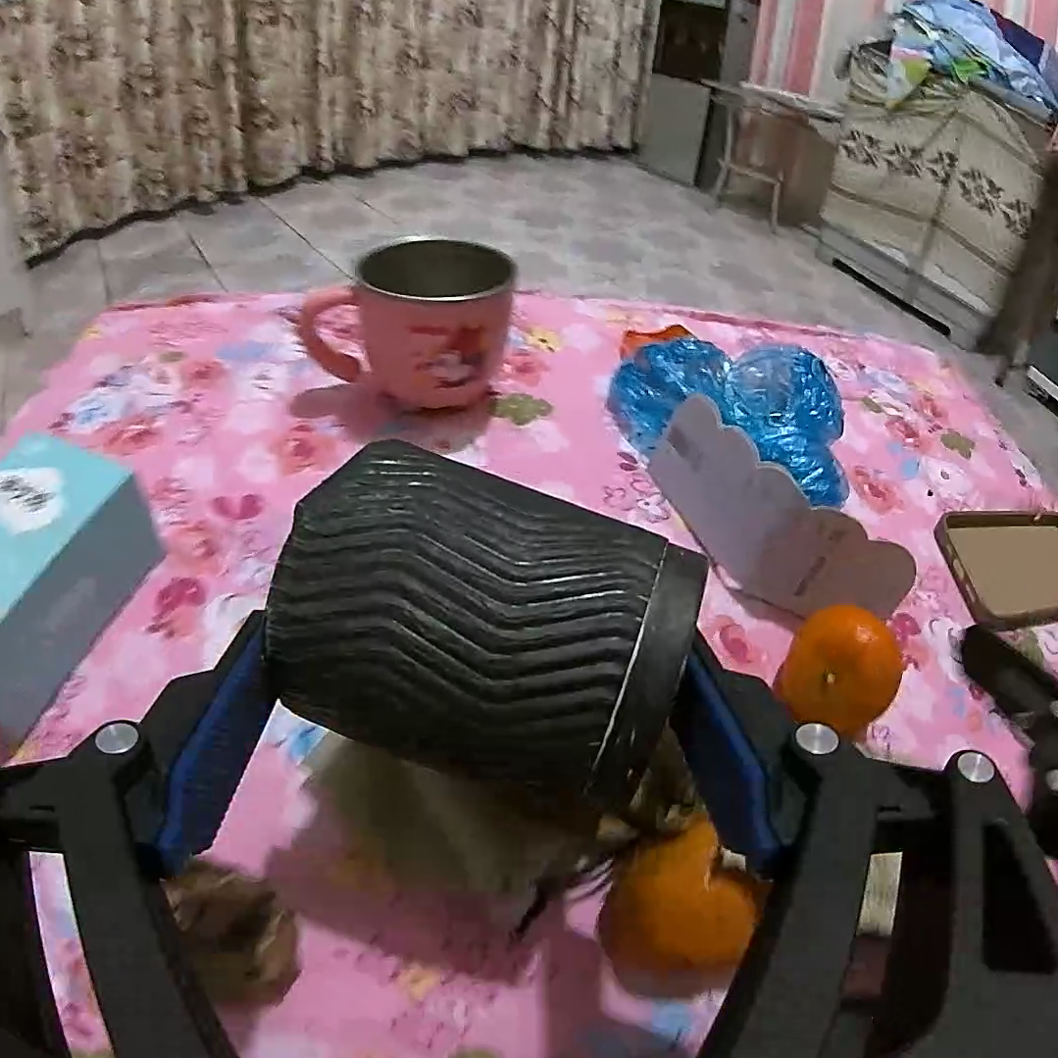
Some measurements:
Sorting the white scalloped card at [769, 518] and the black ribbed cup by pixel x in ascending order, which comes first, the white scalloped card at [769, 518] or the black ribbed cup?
the black ribbed cup

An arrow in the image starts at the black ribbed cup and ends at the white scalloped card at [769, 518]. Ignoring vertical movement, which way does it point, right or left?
right

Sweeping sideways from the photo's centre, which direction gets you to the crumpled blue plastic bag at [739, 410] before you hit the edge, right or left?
right

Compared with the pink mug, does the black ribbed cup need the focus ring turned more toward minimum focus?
yes

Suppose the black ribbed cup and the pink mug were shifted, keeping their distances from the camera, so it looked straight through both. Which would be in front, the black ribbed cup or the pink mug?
the black ribbed cup

